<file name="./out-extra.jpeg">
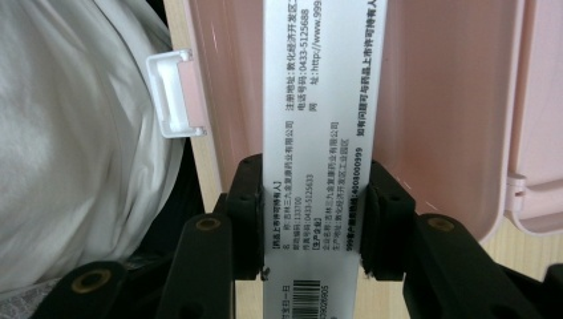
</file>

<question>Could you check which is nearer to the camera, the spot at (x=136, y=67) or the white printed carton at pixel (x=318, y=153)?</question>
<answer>the white printed carton at pixel (x=318, y=153)</answer>
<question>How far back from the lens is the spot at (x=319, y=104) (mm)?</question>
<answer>roughly 75 millimetres</answer>
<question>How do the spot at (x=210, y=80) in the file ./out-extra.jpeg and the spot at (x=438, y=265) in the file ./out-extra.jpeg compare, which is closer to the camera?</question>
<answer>the spot at (x=438, y=265) in the file ./out-extra.jpeg</answer>
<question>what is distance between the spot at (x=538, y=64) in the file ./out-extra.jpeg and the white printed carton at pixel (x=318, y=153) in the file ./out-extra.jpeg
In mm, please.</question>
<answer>roughly 165 millimetres</answer>
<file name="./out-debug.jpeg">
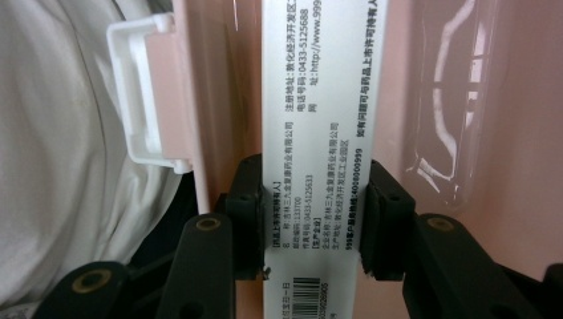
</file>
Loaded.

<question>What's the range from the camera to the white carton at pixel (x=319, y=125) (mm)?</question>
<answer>roughly 75 millimetres</answer>
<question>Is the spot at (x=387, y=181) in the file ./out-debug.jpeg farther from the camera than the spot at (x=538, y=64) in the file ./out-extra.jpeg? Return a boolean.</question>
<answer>false</answer>
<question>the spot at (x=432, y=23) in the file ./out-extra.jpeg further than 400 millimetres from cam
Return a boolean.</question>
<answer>false</answer>
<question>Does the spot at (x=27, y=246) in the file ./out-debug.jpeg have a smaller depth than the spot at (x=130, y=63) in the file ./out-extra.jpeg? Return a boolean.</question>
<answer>true</answer>
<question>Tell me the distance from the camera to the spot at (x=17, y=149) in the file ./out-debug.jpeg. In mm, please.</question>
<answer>roughly 164 millimetres</answer>
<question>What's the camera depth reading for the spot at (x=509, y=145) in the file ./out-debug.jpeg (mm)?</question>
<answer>roughly 195 millimetres</answer>
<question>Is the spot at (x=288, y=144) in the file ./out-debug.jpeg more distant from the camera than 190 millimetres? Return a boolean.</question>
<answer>false</answer>
